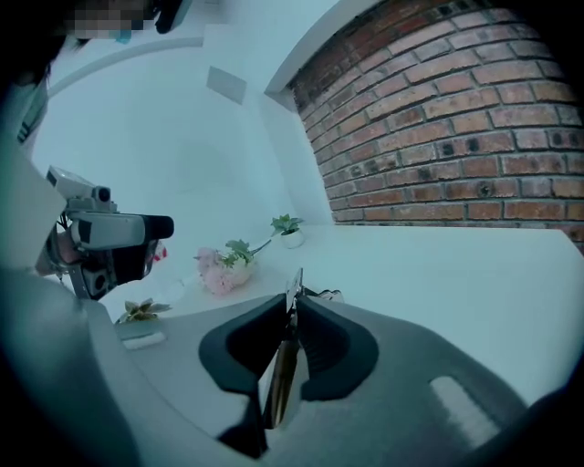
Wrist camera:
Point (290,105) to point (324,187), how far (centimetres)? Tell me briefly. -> The distance of point (290,105) from point (324,187) is about 43.9 cm.
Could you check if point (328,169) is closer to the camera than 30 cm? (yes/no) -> no
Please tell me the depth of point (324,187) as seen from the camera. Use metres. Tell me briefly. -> The range from the camera to point (324,187) is 0.631 m.
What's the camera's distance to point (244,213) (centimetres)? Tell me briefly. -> Relative to the camera, point (244,213) sits at a depth of 58.9 cm.
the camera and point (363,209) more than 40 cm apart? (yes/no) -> yes
